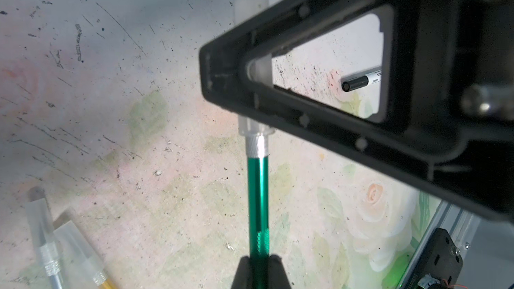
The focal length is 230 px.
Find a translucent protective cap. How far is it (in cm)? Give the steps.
Pixel: (89, 263)
Edges: (61, 226), (103, 281)
Apparent span = sqrt((103 - 61)**2 + (281 - 226)**2) = 69 px
True span ~ 4.8 cm
Distance = focal length * true span / apparent span = 230 * 4.8 / 69 = 16.0 cm
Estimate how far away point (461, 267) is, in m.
0.36
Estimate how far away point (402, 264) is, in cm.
30.6
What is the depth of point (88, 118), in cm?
17.2
